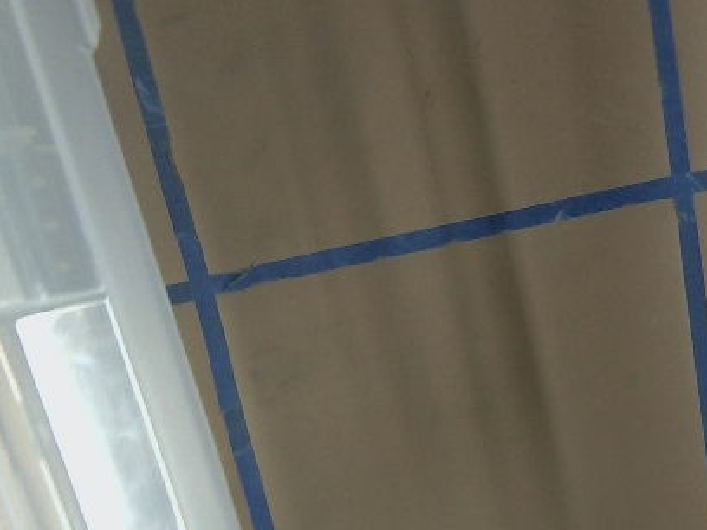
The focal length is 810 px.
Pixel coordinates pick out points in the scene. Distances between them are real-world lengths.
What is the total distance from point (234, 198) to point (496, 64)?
0.136 m

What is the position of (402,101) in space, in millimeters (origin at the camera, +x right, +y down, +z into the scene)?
(23, -75, 378)

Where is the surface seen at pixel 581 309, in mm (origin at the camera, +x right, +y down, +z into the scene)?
(113, 22, 393)

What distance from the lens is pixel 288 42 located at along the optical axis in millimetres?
373

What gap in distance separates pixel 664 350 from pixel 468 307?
0.339 ft

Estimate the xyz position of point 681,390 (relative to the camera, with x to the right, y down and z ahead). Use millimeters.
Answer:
(168, 64, 400)

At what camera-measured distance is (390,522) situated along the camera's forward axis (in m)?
0.404

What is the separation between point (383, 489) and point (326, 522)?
34 mm

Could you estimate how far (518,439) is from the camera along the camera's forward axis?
0.400 metres

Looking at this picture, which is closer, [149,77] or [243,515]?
[149,77]

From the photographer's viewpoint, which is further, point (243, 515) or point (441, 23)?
point (243, 515)

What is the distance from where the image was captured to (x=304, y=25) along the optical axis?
1.220 feet

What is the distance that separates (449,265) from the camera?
38.8 cm

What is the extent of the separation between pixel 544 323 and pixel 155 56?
0.220 metres

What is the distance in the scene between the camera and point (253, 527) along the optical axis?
0.402 m

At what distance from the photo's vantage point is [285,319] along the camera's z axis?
38.9cm

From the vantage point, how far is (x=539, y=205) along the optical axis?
38.5 cm

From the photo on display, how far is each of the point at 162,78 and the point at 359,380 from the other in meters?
0.166

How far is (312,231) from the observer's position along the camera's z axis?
1.259 ft

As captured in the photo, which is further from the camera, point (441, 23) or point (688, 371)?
point (688, 371)

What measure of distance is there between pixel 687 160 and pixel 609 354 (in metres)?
0.102
